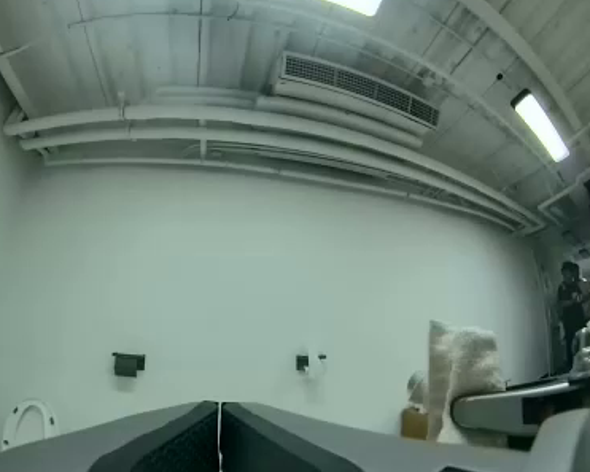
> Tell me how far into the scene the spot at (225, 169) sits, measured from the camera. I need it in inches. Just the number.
78.9
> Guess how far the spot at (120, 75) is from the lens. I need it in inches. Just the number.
53.7
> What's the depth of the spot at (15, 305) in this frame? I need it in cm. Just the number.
88.3
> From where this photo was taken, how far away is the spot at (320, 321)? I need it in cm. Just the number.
171.8
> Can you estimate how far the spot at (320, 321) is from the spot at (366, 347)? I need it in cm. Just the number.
44.2
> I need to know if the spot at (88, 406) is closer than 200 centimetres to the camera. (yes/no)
Yes
